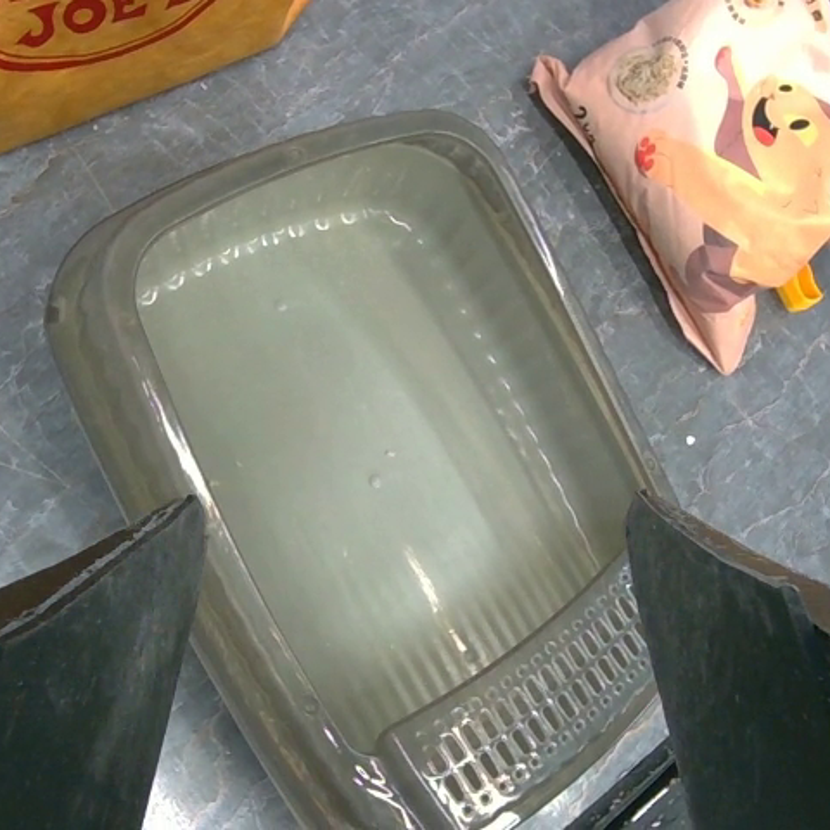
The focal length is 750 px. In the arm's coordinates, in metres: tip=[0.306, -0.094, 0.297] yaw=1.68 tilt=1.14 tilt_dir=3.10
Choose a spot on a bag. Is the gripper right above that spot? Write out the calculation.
Bag: pixel (735, 116)
Where the gripper would land: (268, 566)
Gap right in the image ≈ 0.262 m
Gap up in the image ≈ 0.271 m
Image right, in the arm's axes = (cos(yaw), sin(yaw)) = (cos(1.68), sin(1.68)) = (-0.109, 0.994)
Image up, in the arm's axes = (-sin(yaw), cos(yaw)) = (-0.994, -0.109)
Move = gap right · image right + gap up · image up = 0.262 · (-0.109, 0.994) + 0.271 · (-0.994, -0.109) = (-0.298, 0.231) m
Target = tip + move = (0.306, -0.094) + (-0.298, 0.231) = (0.008, 0.137) m
Distance to move = √((-0.298)² + 0.231²) = 0.377 m
Lined up (within 0.02 m)? 0.377 ≥ 0.02, so no
